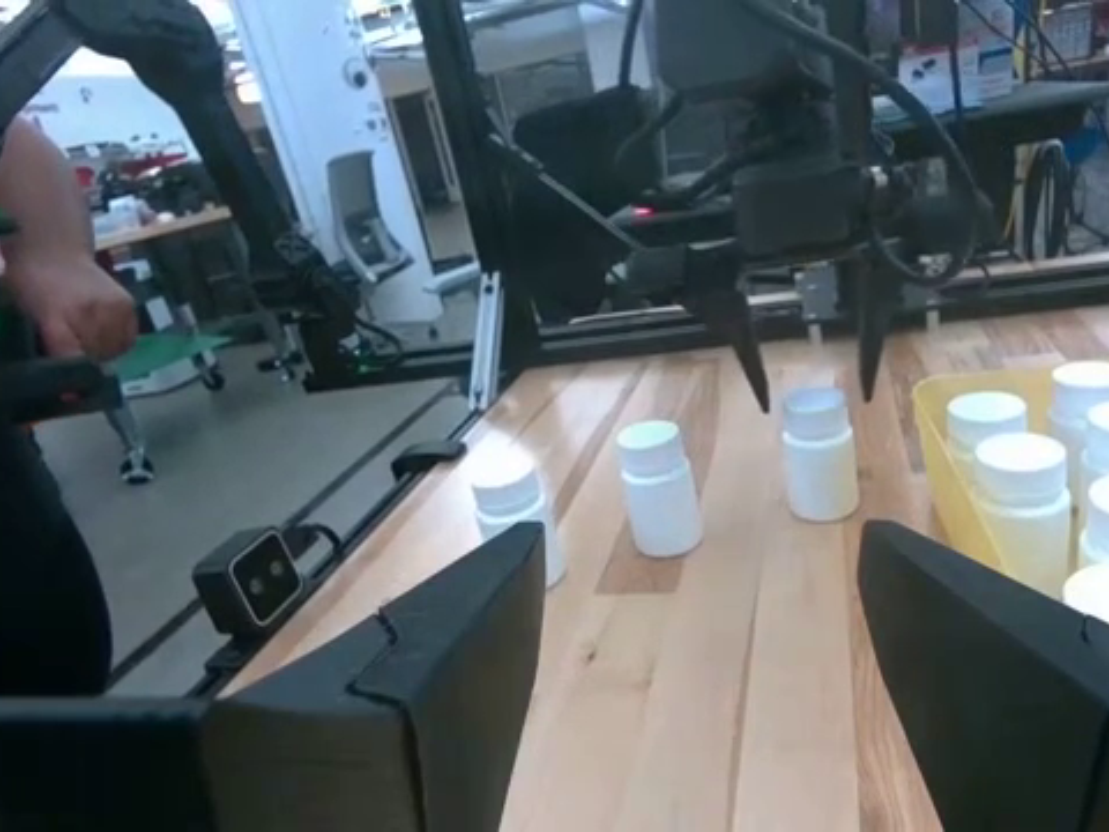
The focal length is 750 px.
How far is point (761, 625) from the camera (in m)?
0.360
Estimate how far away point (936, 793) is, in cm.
8.5
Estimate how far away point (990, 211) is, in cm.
35.7
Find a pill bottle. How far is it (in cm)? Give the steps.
Position in the image: (1024, 498)
Opposite edges: (983, 515), (1070, 515)
Size in the image = 1070 − 983 = 87 px
True size ≈ 3.4 cm
Distance from the camera = focal length × true size ÷ size in the image = 750 × 3.4 ÷ 87 = 29.3 cm
